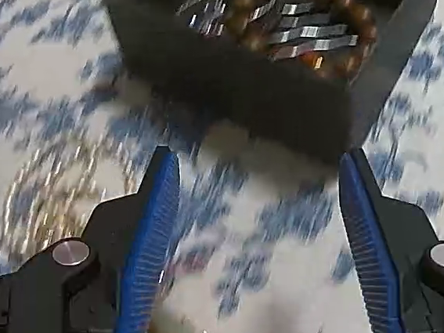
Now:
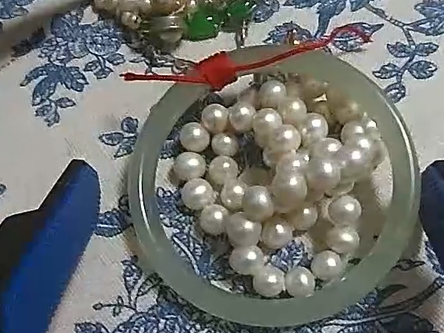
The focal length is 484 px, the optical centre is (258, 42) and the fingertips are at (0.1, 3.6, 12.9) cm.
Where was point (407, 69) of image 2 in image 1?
[241, 284]
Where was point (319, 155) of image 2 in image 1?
out of view
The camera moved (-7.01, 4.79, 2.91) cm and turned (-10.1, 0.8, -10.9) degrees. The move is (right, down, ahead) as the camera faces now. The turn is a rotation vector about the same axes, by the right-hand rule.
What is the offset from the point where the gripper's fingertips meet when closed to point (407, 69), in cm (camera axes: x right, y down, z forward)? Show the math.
Same point in image 1: (241, 284)
Lens distortion: large, but it has little effect on this depth
With the camera's turn undone = (241, 284) rotated by (10.1, -0.8, 10.9) degrees = (201, 178)
Disparity in x = 201 − 407 = -206 px
Pixels from centre = 201 − 258 = -57 px
Depth = (focal length × move right − pixels from centre × move ahead) / disparity = (484 × (-7.01) − (-57) × 2.91) / (-206) = (-3392.84 − (-165.87)) / (-206) = -3226.97 / (-206) = 15.7 cm
Right of the camera ≈ 5.0 cm
Down from the camera ≈ 0.9 cm
Offset = (right, down, depth) − fingertips = (5.0, 0.9, 15.7) − (0.1, 3.6, 12.9) = (4.9, -2.7, 2.8) cm
Between the fingers? no
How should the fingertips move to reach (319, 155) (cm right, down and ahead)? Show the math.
Same point in image 1: out of view, so can't triangulate
Depth ≈ 10.5 cm
Right of the camera = (x − centre x) × depth / focal length = (319 − 258) × 10.5 / 484 = 1.3 cm
Down from the camera = (y − centre y) × depth / focal length = (155 − 42) × 10.5 / 484 = 2.5 cm
Offset = (right, down, depth) − fingertips = (1.3, 2.5, 10.5) − (0.1, 3.6, 12.9) = (1.2, -1.1, -2.4) cm
Between the fingers? maybe
